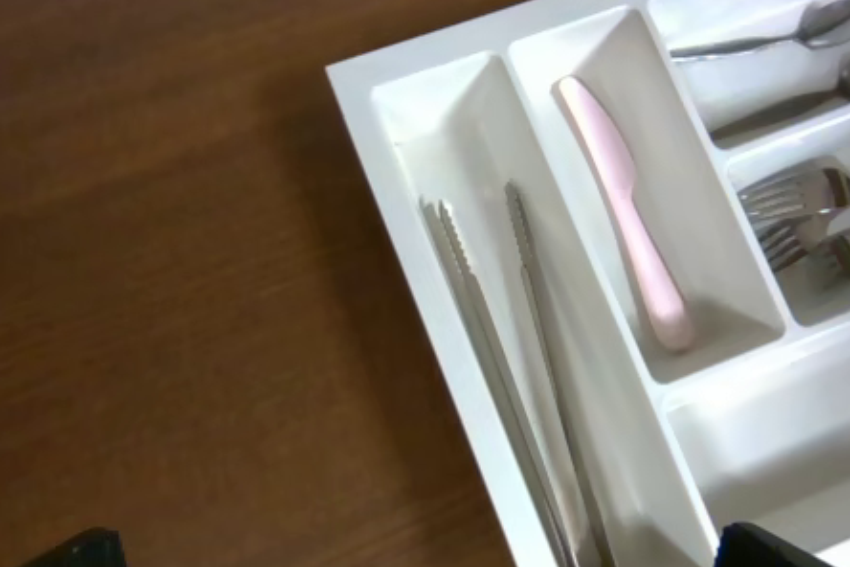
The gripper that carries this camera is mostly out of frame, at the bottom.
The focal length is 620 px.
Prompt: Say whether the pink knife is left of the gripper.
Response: nope

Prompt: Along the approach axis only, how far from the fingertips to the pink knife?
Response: approximately 31.4 centimetres

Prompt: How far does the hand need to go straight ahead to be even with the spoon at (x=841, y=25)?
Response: approximately 35.9 centimetres

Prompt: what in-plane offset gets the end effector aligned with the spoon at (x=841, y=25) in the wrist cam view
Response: right: 25.8 centimetres / up: 7.9 centimetres

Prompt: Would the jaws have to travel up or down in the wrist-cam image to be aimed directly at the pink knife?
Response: up

